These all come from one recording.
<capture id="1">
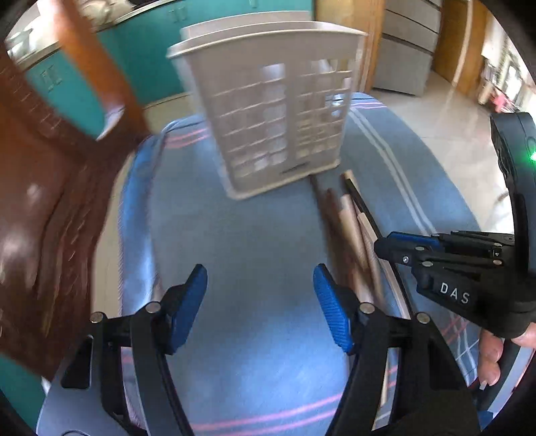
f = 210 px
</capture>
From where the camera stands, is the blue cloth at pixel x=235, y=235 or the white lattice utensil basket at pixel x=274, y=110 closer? white lattice utensil basket
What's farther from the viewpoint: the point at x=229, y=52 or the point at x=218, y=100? point at x=218, y=100
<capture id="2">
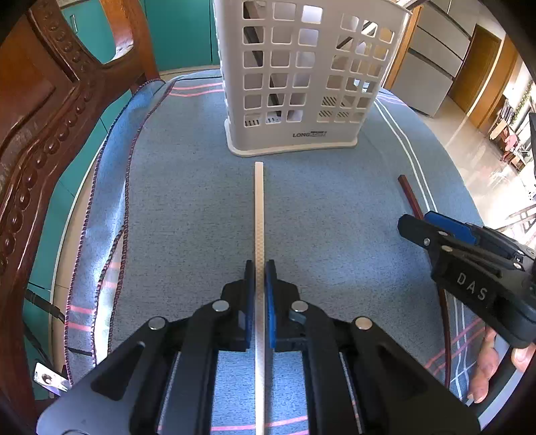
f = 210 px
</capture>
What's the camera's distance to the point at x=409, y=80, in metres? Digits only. 0.945
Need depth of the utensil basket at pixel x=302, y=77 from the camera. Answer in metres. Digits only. 0.124
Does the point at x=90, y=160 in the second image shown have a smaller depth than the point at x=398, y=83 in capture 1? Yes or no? yes
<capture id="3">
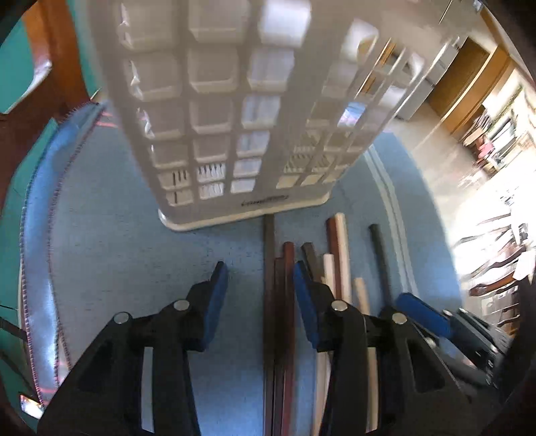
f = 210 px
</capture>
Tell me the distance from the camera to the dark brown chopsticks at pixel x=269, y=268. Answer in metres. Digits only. 0.109
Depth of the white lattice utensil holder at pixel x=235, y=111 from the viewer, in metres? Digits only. 0.074
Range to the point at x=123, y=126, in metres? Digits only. 0.061
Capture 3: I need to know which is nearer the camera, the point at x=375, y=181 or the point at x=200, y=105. point at x=200, y=105
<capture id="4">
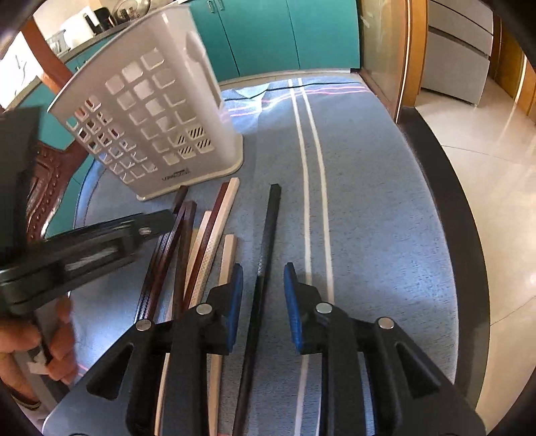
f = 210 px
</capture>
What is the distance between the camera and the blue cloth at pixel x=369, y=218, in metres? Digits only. 0.126
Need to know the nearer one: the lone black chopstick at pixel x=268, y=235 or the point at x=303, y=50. lone black chopstick at pixel x=268, y=235
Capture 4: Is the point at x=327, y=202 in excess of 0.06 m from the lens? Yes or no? yes
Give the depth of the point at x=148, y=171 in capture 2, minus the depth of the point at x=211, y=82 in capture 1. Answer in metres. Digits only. 0.058
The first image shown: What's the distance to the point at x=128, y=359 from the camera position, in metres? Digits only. 0.097
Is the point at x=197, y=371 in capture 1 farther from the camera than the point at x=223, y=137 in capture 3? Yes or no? yes
